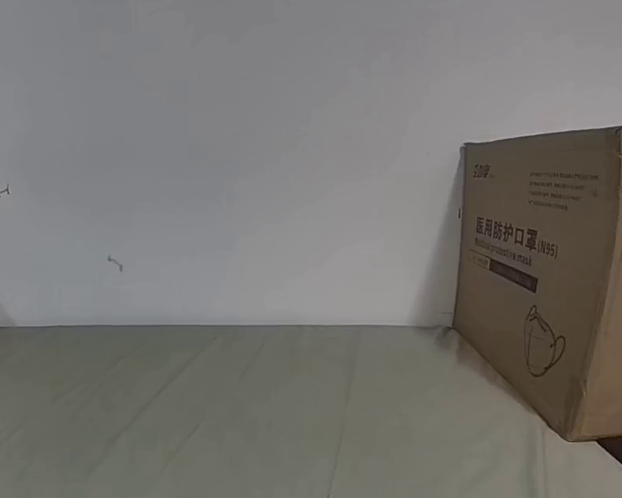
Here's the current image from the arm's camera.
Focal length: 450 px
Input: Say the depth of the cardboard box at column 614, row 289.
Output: 590 mm
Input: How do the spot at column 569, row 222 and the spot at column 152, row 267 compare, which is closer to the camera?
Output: The spot at column 569, row 222
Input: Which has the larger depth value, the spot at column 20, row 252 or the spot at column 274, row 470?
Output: The spot at column 20, row 252
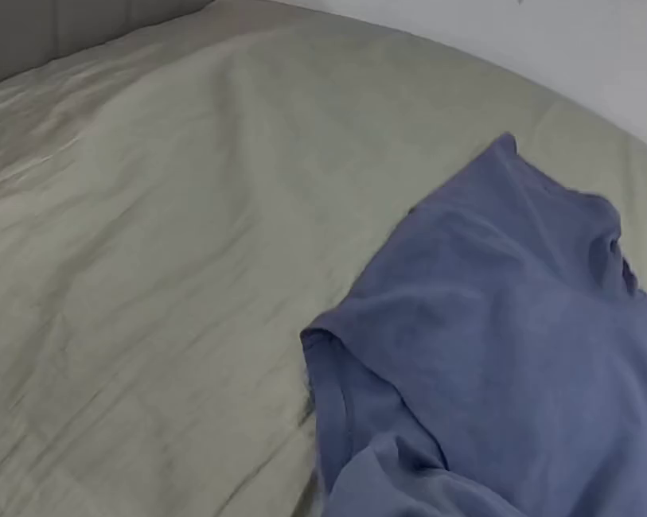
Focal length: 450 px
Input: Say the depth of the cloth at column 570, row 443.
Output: 206 mm
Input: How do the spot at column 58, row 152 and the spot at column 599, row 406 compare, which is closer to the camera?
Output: The spot at column 599, row 406
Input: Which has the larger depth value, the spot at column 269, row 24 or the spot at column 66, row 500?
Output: The spot at column 269, row 24
